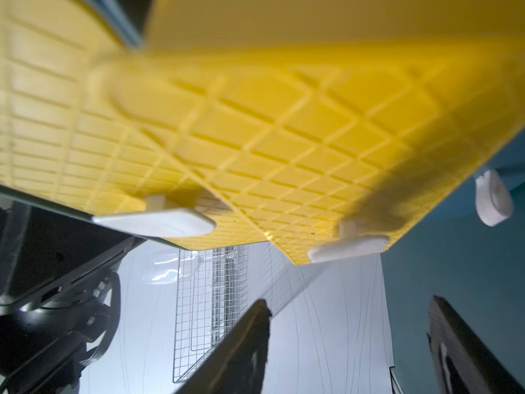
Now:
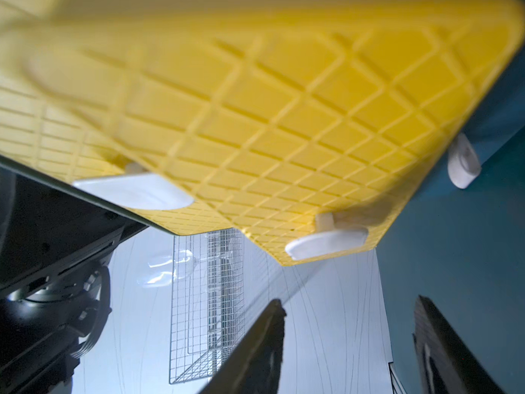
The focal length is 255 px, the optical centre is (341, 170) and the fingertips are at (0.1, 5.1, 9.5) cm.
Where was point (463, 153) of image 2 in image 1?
[492, 191]
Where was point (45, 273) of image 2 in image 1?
[58, 283]
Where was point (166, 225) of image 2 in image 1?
[180, 243]
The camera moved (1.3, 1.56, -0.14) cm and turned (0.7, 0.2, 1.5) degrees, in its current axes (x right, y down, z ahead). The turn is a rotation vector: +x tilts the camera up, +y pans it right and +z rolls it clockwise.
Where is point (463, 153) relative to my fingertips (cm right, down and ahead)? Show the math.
Same point in image 1: (492, 191)
Lens distortion: small, but non-square pixels can throw off triangulation
Depth by eye ≈ 12.1 cm
Right of the camera = (x − centre x) × depth ÷ focal length = (463 − 341) × 12.1 ÷ 255 = 5.8 cm
Down from the camera = (y − centre y) × depth ÷ focal length = (153 − 170) × 12.1 ÷ 255 = -0.8 cm
Offset = (right, down, depth) − fingertips = (5.8, -0.8, 12.1) − (0.1, 5.1, 9.5) = (5.7, -5.9, 2.6) cm
Would closing now pinch that exact spot? no
